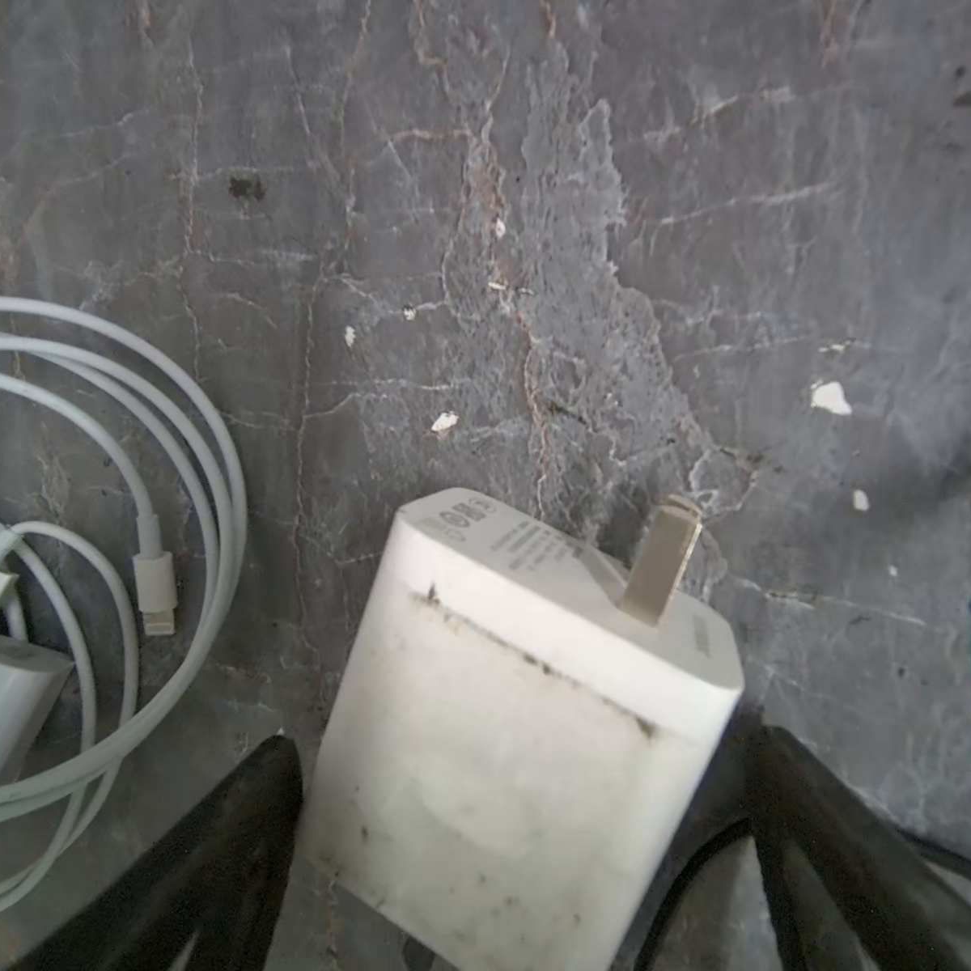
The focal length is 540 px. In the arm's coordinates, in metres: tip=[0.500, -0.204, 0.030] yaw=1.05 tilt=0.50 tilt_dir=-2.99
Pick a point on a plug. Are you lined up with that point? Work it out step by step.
Plug: at (523, 714)
Where the gripper would land: (521, 773)
Gap right in the image ≈ 0.005 m
Gap up in the image ≈ 0.018 m
Image right, in the arm's axes = (cos(yaw), sin(yaw)) = (cos(1.05), sin(1.05)) = (0.498, 0.867)
Image up, in the arm's axes = (-sin(yaw), cos(yaw)) = (-0.867, 0.498)
Move = gap right * image right + gap up * image up = 0.005 * (0.498, 0.867) + 0.018 * (-0.867, 0.498) = (-0.013, 0.013) m
Target = tip + move = (0.500, -0.204) + (-0.013, 0.013) = (0.487, -0.191) m
Length of the move = sqrt((-0.013)^2 + 0.013^2) = 0.018 m
Lined up (within 0.02 m)? 0.018 < 0.02, so yes
